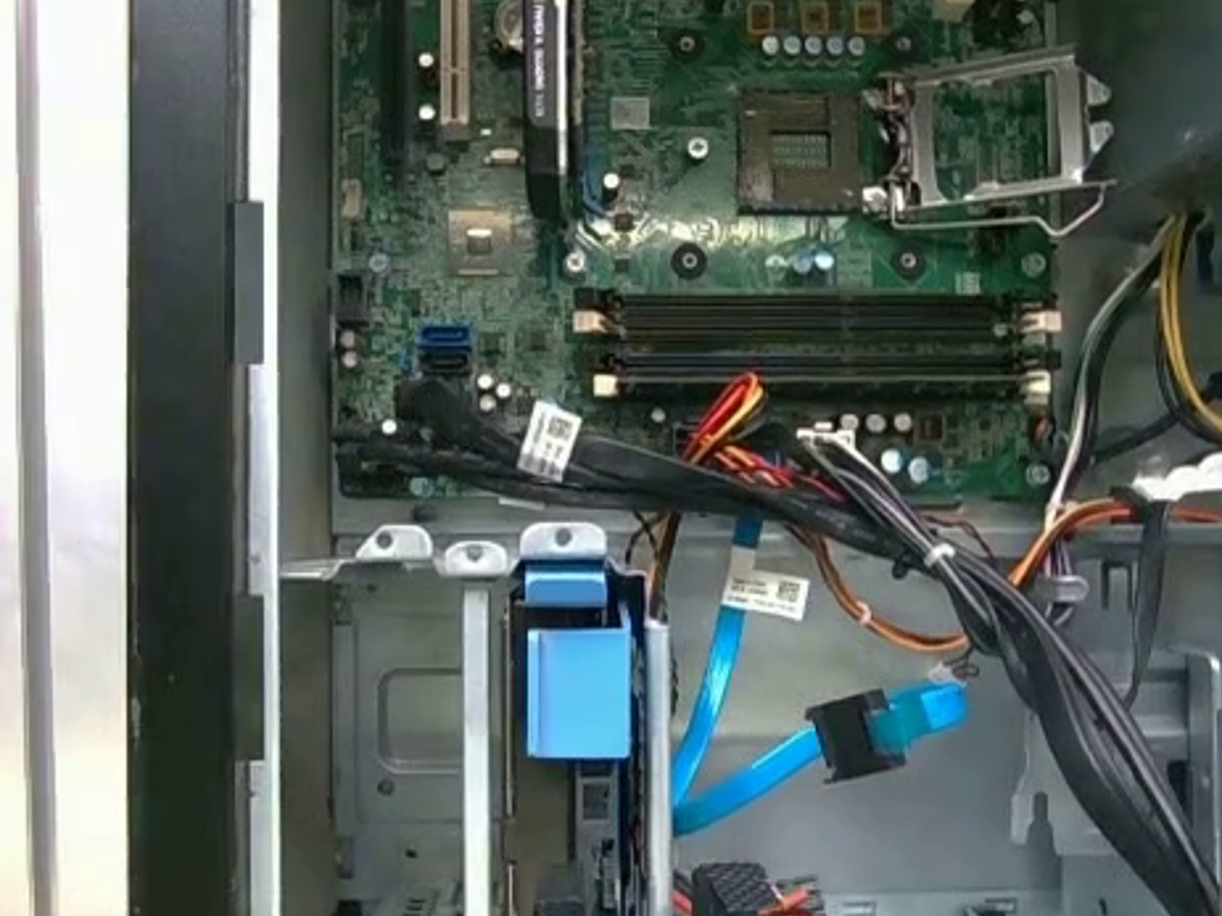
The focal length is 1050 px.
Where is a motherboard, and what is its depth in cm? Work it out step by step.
Location: (621, 149)
Opposite edges: (336, 184), (1025, 184)
Size in pixels = 1025 − 336 = 689 px
Physical size ≈ 23.4 cm
Distance from the camera = focal length × physical size ÷ size in pixels = 1050 × 23.4 ÷ 689 = 35.7 cm
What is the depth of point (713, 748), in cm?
37.2
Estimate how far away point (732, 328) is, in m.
0.350
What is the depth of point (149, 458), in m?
0.196
